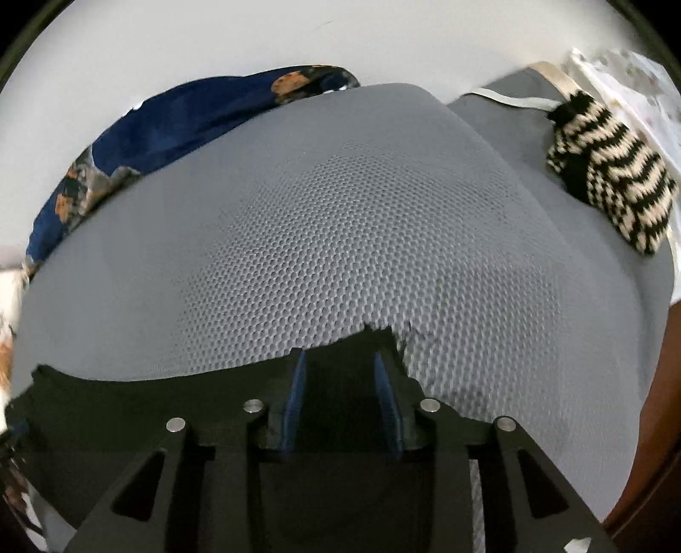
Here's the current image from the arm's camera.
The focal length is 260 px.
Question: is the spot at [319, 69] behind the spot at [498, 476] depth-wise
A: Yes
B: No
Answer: A

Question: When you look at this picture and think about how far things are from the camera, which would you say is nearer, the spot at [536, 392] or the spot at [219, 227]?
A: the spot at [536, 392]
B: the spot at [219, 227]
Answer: A

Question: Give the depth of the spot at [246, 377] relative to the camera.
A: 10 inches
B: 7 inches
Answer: B

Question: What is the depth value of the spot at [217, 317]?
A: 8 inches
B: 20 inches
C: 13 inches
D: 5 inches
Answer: A

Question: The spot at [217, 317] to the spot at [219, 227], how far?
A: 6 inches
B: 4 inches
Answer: B

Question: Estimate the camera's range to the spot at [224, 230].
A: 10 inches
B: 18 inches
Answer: A

